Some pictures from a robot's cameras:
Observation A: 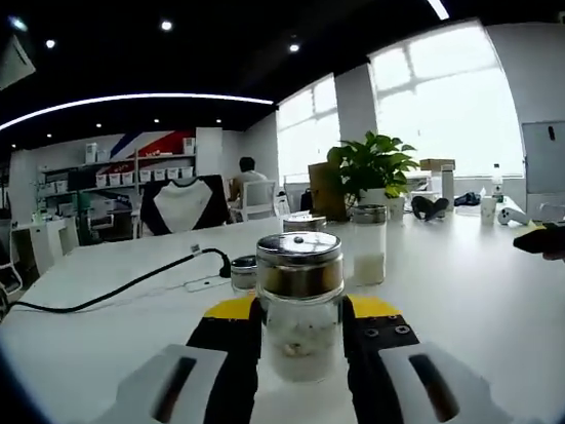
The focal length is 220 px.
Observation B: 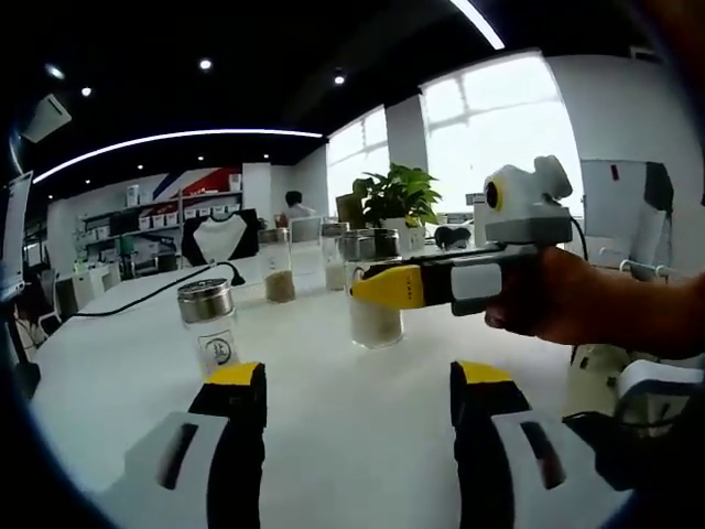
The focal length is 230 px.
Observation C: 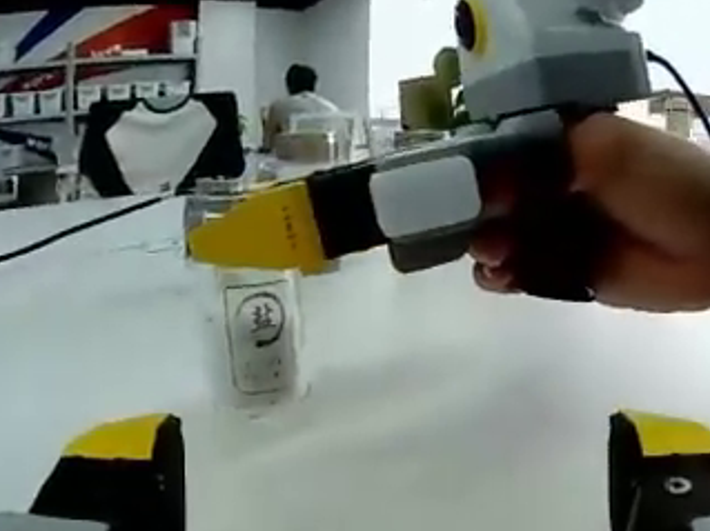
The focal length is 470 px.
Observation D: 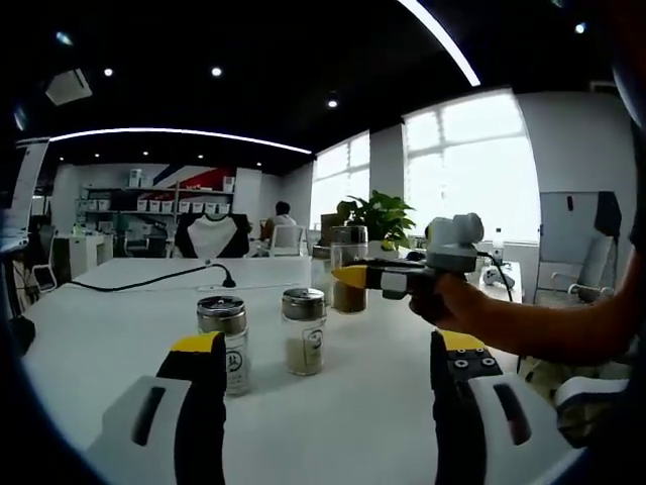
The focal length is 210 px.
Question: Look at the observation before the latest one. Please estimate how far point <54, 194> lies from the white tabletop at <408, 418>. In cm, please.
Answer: Looks like 445 cm.

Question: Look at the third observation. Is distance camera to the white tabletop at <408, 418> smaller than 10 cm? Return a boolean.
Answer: False

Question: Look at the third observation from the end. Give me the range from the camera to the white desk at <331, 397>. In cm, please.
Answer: I'd estimate 15 cm.

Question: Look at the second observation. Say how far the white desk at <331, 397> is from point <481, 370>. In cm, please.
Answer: My estimate is 11 cm.

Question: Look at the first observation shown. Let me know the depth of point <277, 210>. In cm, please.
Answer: Point <277, 210> sits about 278 cm away.

